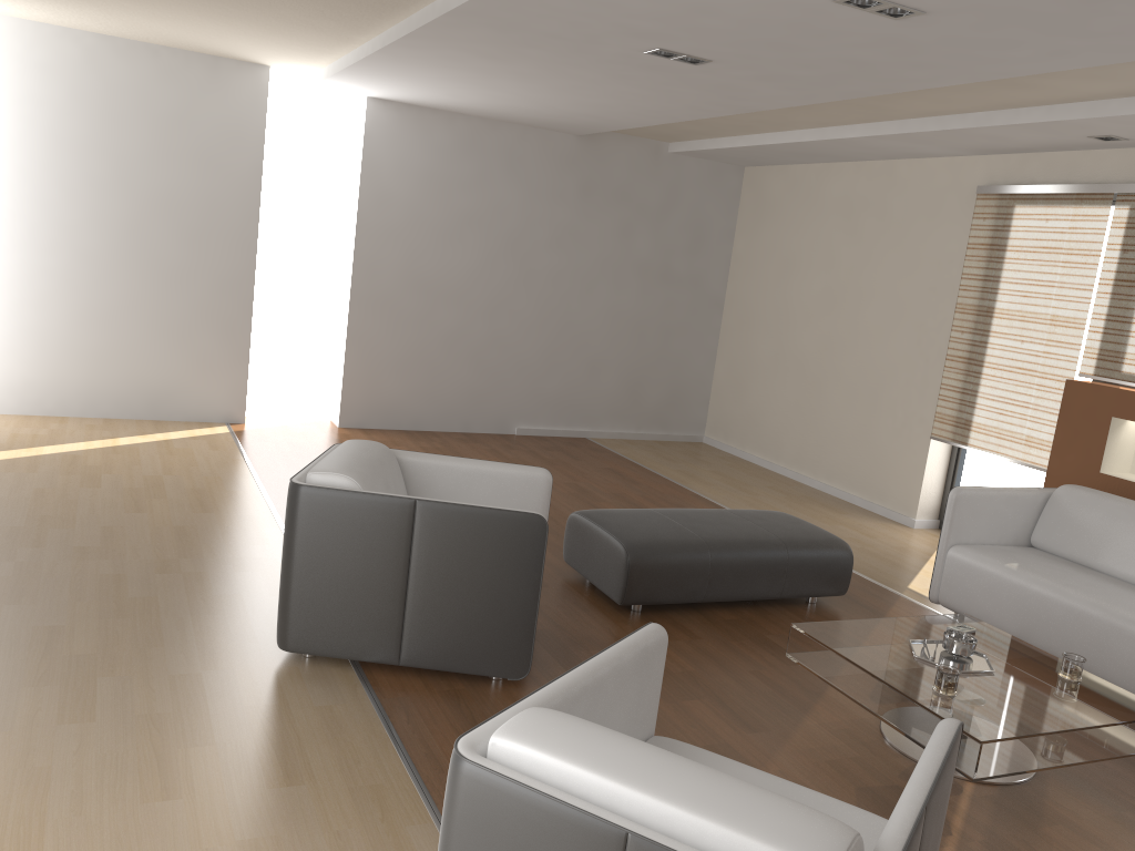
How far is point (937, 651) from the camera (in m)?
3.507
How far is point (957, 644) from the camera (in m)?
3.514
